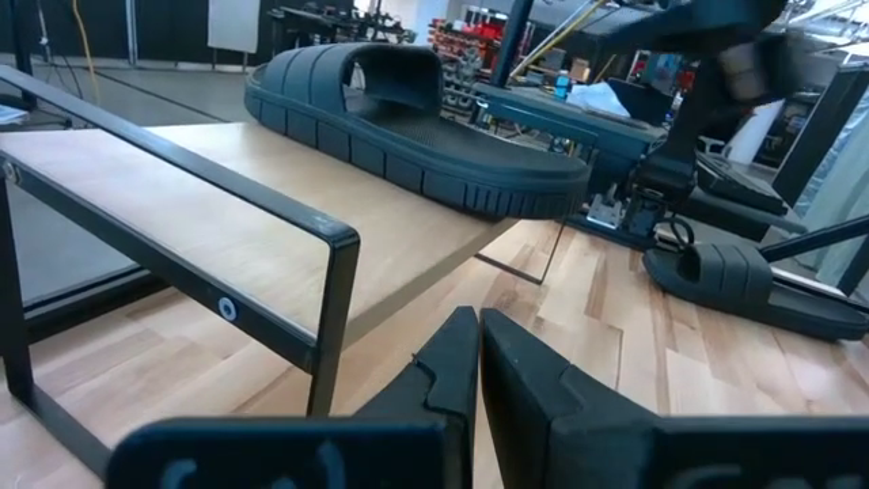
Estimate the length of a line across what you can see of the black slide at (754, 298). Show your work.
Physical span ≈ 7.3 cm
Opposite edges: (749, 319), (765, 261)
Apparent span = √((765 - 749)² + (319 - 261)²) = 60 px
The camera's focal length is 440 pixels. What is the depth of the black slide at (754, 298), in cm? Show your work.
Distance = focal length × physical span / apparent span = 440 × 7.3 / 60 = 53.5 cm
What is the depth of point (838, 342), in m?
0.508
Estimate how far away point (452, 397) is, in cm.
6.2
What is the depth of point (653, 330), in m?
0.444
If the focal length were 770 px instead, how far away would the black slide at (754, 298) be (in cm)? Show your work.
Distance = focal length × physical span / apparent span = 770 × 7.3 / 60 = 93.7 cm
